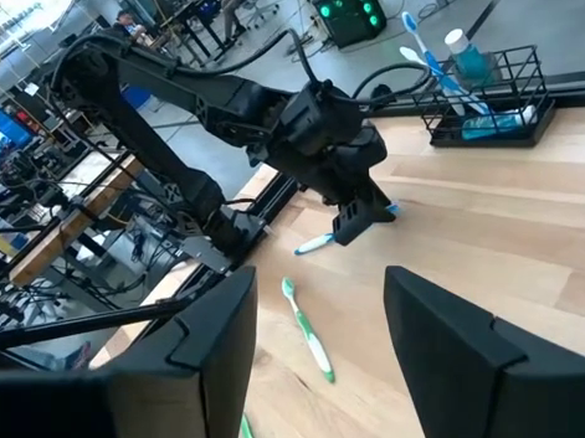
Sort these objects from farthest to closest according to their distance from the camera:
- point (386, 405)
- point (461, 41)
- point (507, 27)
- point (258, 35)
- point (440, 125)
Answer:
point (258, 35) > point (507, 27) > point (440, 125) > point (461, 41) > point (386, 405)

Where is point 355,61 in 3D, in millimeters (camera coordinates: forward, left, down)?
(3392, -536, -1337)

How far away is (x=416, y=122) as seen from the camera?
70.9 centimetres

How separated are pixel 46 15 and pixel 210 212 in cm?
582.0

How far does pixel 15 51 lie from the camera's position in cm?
486.2

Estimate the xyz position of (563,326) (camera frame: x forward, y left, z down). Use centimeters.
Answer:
(36.0, -24.1, 9.6)

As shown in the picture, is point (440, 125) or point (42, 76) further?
point (440, 125)

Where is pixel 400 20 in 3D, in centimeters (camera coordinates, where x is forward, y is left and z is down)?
(344.9, -93.3, -171.6)

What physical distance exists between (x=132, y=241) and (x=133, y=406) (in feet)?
9.82

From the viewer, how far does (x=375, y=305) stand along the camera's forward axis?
49.3 centimetres

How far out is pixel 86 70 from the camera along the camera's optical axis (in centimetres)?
50.3

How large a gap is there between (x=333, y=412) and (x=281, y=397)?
0.250 ft

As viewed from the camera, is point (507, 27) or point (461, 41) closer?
point (461, 41)

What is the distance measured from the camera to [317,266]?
604 millimetres

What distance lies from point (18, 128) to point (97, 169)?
1.20 metres

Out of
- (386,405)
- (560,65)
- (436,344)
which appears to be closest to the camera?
(436,344)

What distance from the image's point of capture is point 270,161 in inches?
19.30

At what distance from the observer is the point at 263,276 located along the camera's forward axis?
664mm

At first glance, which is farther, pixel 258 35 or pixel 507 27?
pixel 258 35

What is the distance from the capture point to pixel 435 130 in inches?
25.10

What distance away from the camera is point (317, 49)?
164.58 inches

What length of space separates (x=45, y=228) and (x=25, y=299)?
316mm

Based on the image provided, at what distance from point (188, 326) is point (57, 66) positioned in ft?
1.79
